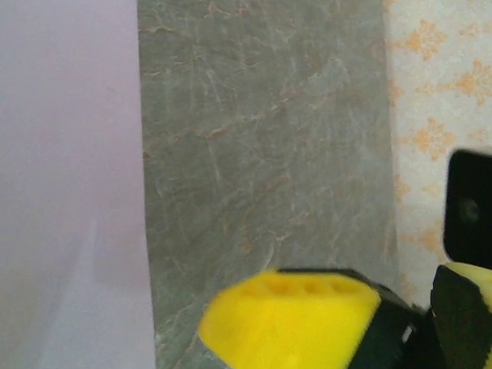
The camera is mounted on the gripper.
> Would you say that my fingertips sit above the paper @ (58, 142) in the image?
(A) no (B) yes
A
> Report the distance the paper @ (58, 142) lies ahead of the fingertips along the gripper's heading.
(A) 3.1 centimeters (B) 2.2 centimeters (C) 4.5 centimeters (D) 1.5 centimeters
C
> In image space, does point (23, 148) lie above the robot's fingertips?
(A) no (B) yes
B
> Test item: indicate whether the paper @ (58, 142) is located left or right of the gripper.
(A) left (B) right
A
